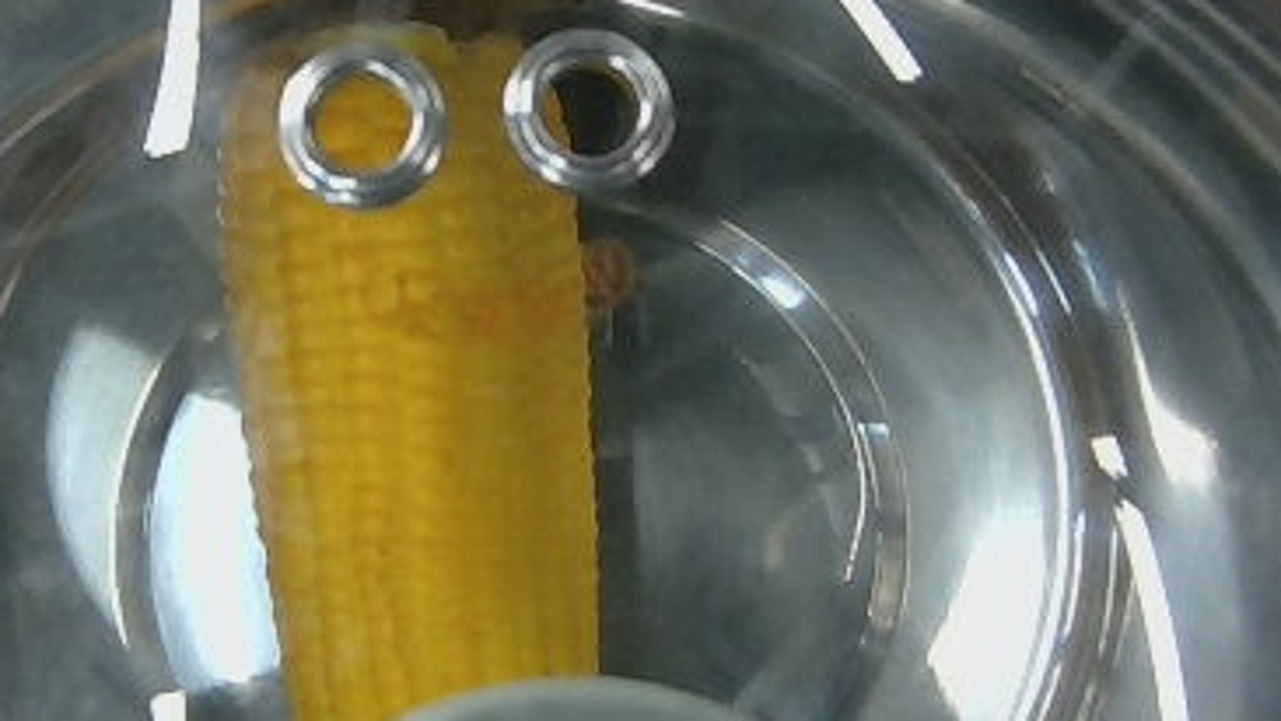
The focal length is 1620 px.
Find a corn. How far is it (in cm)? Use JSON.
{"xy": [411, 334], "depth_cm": 21.8}
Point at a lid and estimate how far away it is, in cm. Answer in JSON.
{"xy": [502, 201], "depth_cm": 21.7}
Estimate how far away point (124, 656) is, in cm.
28.3
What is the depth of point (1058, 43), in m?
0.192
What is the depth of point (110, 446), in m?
0.274
